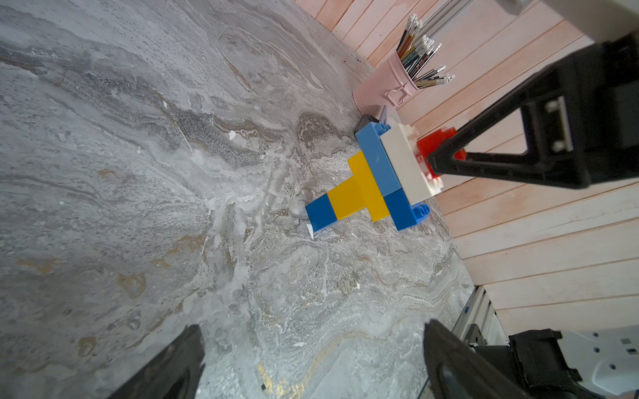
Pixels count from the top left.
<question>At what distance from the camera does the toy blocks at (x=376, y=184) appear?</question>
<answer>19.9cm from the camera.</answer>
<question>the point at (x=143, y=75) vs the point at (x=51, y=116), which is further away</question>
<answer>The point at (x=143, y=75) is deeper.</answer>
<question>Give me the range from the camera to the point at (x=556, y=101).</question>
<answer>I'd estimate 11.5cm.</answer>
